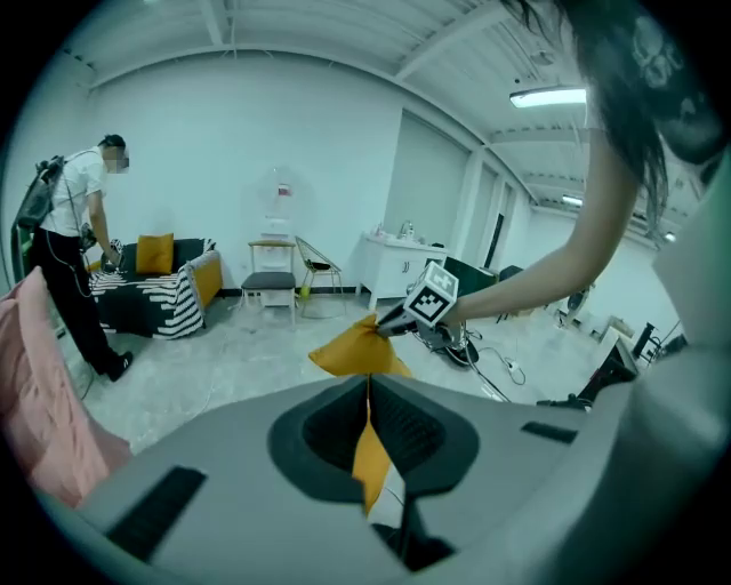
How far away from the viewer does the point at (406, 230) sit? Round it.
approximately 2.12 meters
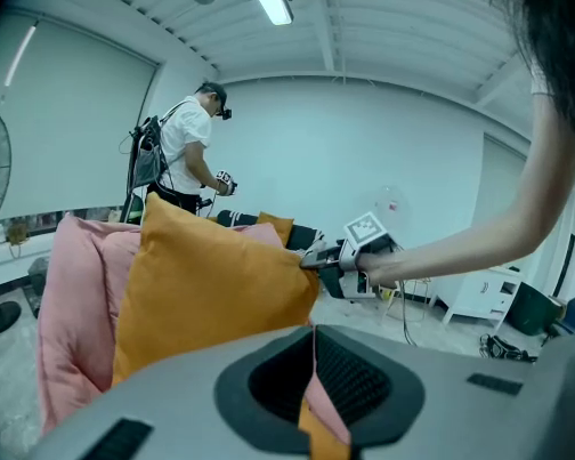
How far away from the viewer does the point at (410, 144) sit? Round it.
approximately 1.62 meters
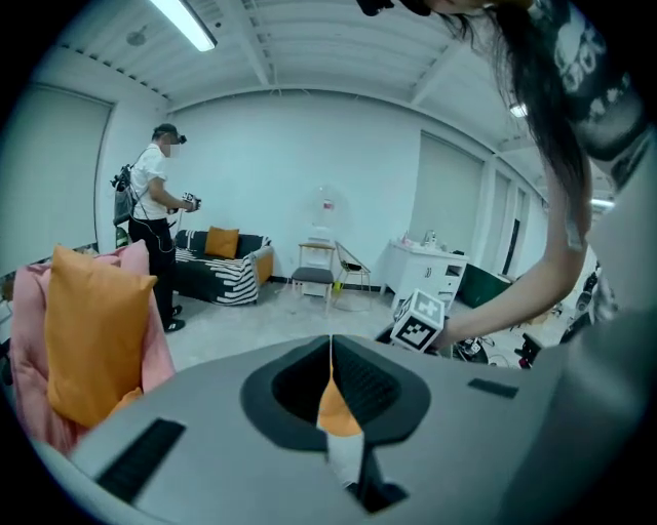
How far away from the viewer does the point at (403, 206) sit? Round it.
approximately 1.84 meters
